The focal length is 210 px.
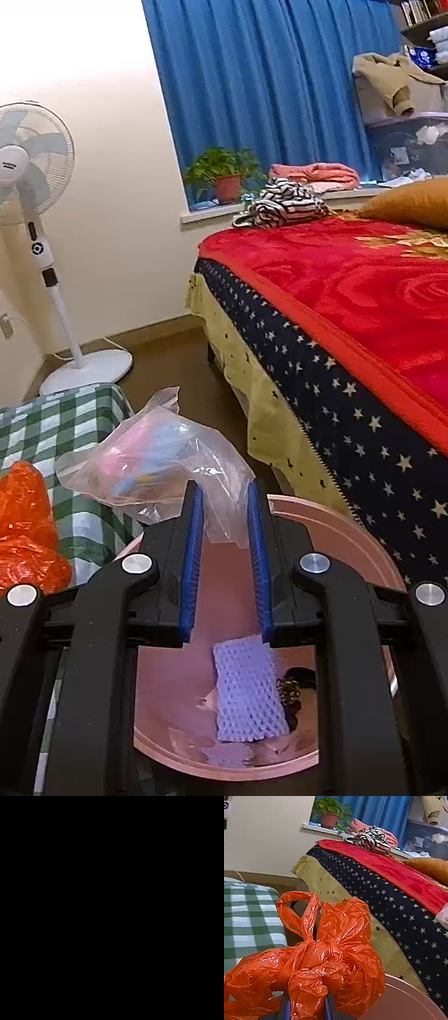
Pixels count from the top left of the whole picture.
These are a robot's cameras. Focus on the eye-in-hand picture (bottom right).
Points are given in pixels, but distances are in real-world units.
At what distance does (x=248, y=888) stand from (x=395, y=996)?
405mm

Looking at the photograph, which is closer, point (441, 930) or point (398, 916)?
point (441, 930)

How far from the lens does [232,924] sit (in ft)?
1.104

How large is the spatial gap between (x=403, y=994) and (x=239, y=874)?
1.418m

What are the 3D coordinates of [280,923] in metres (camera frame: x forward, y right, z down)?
(0.377, -0.100, 0.027)

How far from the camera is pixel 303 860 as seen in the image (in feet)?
3.792

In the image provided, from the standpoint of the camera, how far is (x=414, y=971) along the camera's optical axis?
368 millimetres

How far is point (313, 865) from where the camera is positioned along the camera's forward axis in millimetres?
1017

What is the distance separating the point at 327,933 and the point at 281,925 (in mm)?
250

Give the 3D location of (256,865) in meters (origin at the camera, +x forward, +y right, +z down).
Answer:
(1.478, -0.568, -0.327)

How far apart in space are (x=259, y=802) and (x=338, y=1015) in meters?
1.517

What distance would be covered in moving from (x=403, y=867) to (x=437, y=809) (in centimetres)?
177.7

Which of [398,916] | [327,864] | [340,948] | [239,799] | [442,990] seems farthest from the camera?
[239,799]

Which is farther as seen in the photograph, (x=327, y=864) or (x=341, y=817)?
(x=341, y=817)

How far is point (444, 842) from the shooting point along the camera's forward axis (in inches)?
79.17

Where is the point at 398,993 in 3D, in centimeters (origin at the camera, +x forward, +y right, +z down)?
(34.3, 11.4, 14.5)

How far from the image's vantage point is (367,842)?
949mm

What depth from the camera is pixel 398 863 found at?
885 millimetres

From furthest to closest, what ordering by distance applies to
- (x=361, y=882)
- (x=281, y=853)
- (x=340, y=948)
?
(x=281, y=853), (x=361, y=882), (x=340, y=948)

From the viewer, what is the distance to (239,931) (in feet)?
1.058

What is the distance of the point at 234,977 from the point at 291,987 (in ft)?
0.113

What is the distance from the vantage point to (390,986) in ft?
1.140
